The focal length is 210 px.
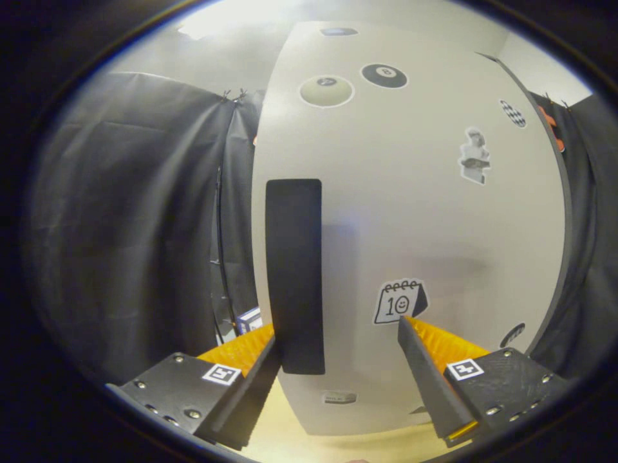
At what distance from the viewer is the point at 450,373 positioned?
0.052 m

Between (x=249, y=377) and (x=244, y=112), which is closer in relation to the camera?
(x=249, y=377)

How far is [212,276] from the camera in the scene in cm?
82.3

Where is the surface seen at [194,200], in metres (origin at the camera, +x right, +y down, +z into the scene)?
(-0.464, -0.141, 0.748)

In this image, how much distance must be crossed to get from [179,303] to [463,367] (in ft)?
2.892

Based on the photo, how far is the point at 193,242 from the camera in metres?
0.748

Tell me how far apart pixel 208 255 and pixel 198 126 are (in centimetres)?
63.2

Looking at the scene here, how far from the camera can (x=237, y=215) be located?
0.810 metres

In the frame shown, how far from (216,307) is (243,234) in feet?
1.350

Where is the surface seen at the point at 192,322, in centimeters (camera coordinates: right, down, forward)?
(-49.4, 40.4, 68.4)

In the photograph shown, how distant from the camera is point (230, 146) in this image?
0.810 m

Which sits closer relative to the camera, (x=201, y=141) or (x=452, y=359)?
(x=452, y=359)

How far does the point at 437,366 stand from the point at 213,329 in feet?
3.046

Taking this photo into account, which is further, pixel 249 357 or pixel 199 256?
pixel 199 256

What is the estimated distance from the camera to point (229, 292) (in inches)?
33.53

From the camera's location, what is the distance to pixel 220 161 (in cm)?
81.1

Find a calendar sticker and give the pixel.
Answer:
(400, 301)

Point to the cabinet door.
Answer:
(429,218)

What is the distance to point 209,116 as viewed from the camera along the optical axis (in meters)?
0.750
